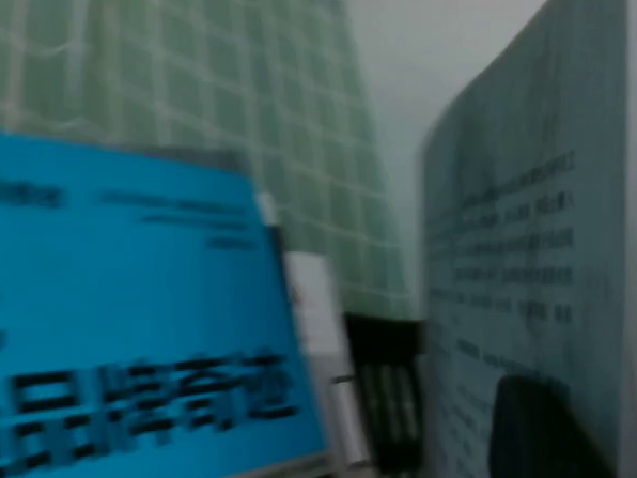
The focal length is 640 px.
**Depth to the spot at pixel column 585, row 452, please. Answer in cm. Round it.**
approx. 9 centimetres

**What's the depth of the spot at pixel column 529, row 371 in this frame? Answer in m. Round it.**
approx. 0.12 metres

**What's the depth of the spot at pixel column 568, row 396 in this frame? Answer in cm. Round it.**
approx. 10 centimetres

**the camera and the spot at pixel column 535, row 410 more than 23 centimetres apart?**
nope

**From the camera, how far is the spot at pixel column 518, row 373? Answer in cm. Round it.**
approx. 12 centimetres

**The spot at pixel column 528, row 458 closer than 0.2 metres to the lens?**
yep

